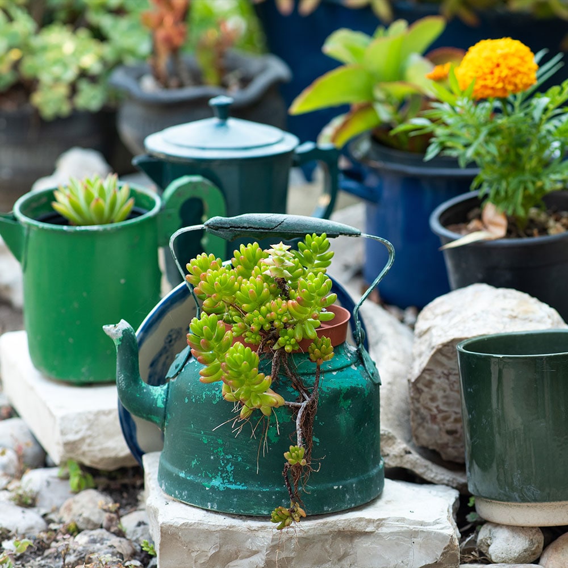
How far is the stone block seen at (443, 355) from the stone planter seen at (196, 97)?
roughly 92 cm
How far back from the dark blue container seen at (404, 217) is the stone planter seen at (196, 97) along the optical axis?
I'd say 48 cm.
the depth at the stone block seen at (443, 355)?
The camera is 117 cm from the stone block seen at (443, 355).
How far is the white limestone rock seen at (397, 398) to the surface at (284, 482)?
~24 cm
